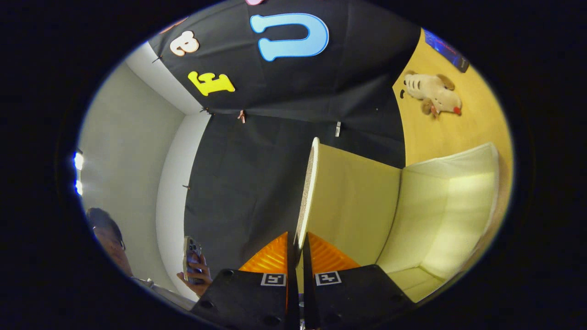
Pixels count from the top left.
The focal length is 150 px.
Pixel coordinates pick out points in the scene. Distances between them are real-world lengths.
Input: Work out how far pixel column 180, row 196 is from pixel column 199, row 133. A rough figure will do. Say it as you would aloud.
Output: Eighty-four centimetres
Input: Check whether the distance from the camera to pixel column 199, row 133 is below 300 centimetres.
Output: Yep
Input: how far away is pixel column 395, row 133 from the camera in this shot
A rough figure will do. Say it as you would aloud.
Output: Seventy-four centimetres
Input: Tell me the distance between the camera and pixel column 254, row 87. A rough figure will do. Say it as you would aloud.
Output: Eighty centimetres
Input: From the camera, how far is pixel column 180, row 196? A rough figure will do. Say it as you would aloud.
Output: One hundred twenty-five centimetres
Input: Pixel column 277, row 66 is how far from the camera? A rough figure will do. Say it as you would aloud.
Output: Fifty-eight centimetres
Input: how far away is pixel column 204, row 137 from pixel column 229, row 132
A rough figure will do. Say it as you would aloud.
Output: Thirty-two centimetres
